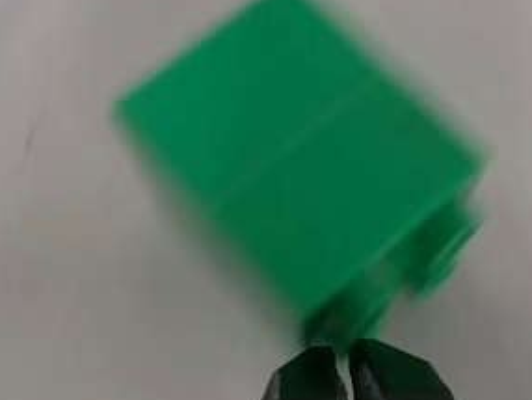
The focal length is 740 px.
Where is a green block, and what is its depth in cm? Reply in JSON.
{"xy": [296, 162], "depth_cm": 9.3}
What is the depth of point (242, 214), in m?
0.091
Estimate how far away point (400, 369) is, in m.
0.090
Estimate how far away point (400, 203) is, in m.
0.091
